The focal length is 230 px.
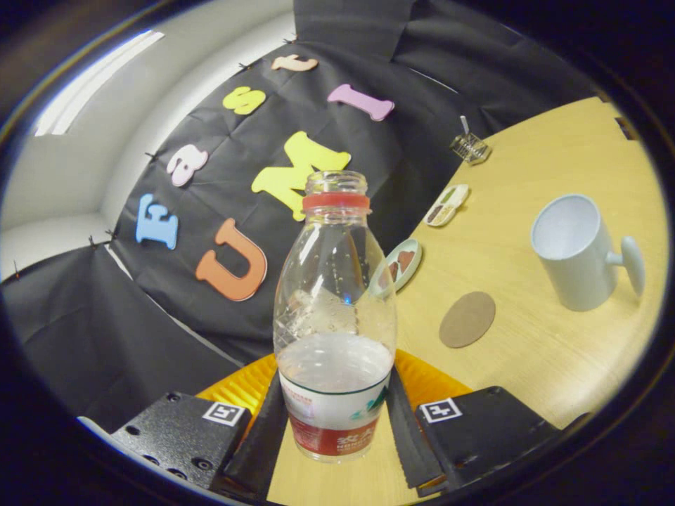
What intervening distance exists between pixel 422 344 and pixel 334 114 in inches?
38.02

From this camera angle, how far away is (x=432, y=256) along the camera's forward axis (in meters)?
0.55

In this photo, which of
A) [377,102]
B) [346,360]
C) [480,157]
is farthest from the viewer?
[377,102]

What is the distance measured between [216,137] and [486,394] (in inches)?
47.20

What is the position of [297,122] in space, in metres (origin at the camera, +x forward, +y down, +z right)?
(0.814, -0.633, -0.165)

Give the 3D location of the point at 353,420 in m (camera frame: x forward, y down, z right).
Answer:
(0.087, 0.098, 0.009)

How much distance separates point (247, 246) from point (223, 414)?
33.14 inches

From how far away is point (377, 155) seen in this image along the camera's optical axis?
784 millimetres

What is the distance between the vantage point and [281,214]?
0.83m

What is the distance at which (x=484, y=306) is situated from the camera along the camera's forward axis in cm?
25.7

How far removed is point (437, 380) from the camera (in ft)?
0.30

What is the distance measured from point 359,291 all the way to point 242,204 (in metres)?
0.87

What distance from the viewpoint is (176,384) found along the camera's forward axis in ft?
1.73

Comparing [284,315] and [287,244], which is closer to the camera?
[284,315]

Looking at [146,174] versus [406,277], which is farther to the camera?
[146,174]

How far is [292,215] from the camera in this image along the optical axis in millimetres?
823

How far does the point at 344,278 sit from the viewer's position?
9.2cm
